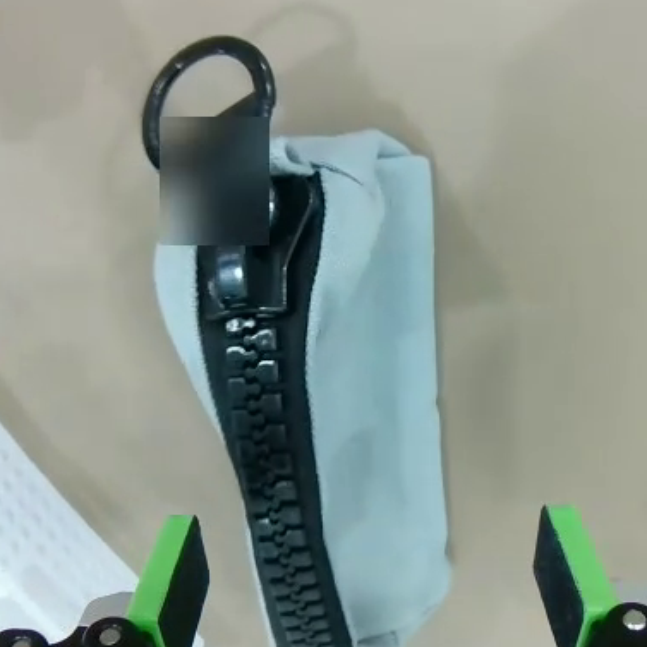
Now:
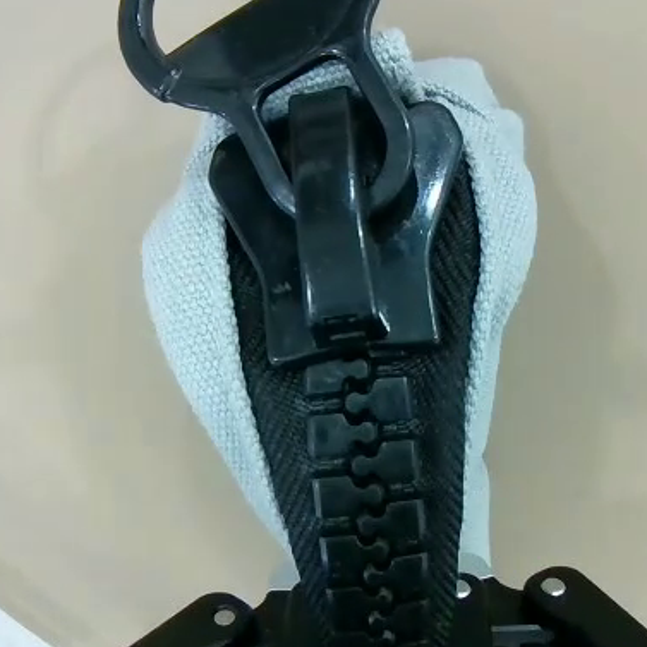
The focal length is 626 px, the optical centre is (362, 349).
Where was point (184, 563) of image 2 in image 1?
[221, 485]
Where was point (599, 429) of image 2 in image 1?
[542, 427]
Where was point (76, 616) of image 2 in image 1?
[131, 520]
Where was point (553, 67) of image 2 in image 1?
[511, 152]
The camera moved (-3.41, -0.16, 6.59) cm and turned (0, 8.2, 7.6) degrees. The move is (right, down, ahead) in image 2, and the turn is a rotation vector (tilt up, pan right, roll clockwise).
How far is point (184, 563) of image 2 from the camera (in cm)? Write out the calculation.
Match in image 1: (221, 485)
Lens distortion: too large to triangulate
Estimated depth ≈ 20.9 cm
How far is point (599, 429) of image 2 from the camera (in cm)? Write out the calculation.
Match in image 1: (542, 427)
Lens distortion: too large to triangulate
Estimated depth ≈ 18.7 cm
